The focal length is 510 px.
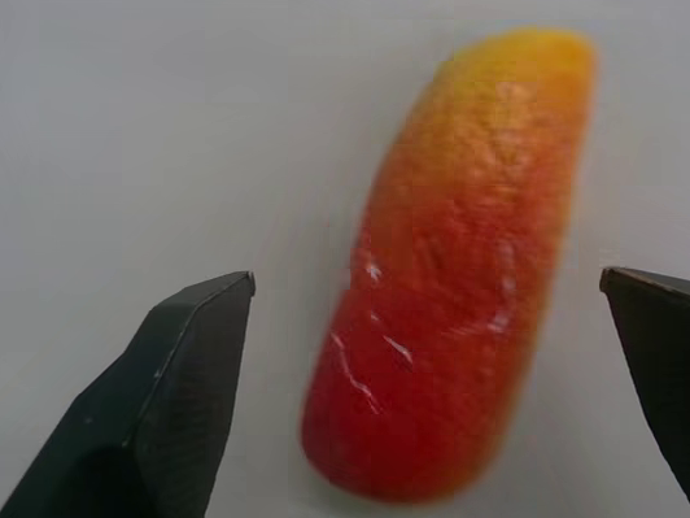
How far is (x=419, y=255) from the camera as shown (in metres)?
0.10

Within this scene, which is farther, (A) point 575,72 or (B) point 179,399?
(A) point 575,72

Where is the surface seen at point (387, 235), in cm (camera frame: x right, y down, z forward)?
(0.9, -0.5, 11.2)

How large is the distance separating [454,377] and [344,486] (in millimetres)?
32

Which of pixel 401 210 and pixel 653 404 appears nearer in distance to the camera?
pixel 653 404

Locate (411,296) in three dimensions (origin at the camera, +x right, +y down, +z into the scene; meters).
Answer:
(0.014, 0.008, 0.103)

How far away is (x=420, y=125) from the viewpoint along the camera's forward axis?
0.393 feet

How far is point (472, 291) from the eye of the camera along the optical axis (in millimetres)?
101

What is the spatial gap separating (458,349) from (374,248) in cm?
2.9

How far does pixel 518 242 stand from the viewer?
102 millimetres

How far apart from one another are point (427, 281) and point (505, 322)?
1.7 centimetres

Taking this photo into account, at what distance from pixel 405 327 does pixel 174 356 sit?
0.160 feet

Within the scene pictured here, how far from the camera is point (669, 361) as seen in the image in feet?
0.25

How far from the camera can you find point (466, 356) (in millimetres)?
99

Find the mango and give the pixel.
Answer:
[463,274]

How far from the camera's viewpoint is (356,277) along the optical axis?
0.12 meters

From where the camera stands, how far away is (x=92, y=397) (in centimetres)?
6.3
